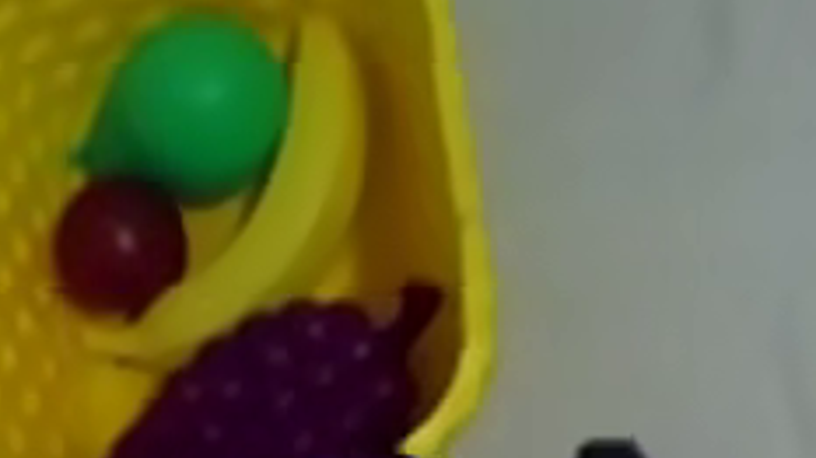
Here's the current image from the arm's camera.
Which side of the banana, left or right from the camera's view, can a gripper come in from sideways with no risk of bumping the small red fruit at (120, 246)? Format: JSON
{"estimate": "right"}
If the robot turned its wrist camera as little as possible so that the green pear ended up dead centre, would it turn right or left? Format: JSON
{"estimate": "left"}
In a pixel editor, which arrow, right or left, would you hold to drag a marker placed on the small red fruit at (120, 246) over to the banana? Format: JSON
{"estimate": "right"}
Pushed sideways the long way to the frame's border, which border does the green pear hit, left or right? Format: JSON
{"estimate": "right"}
